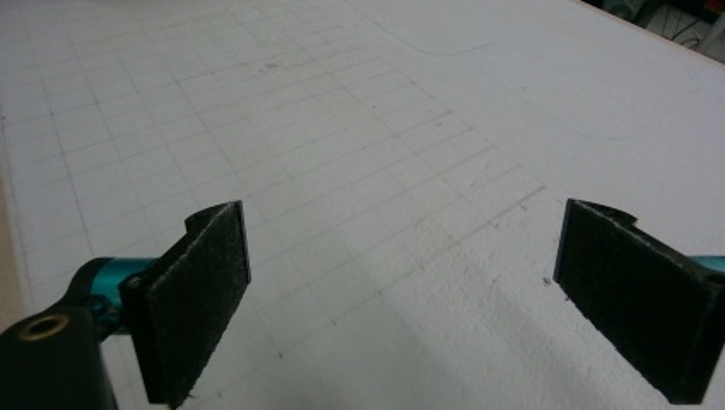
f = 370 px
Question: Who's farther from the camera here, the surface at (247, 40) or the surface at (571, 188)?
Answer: The surface at (247, 40) is the more distant one.

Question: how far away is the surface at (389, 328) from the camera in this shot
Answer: Estimated at 15.0 centimeters.

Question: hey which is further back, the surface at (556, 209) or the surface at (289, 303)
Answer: The surface at (556, 209) is further away.

